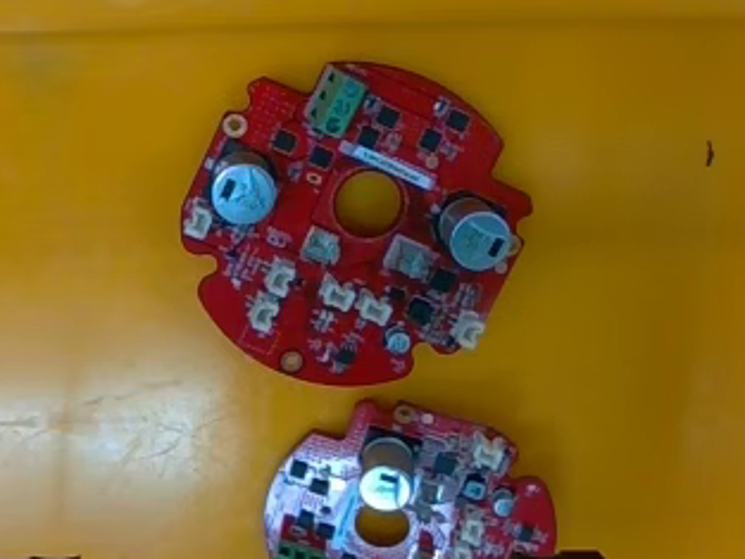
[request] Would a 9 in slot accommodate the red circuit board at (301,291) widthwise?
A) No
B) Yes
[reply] B
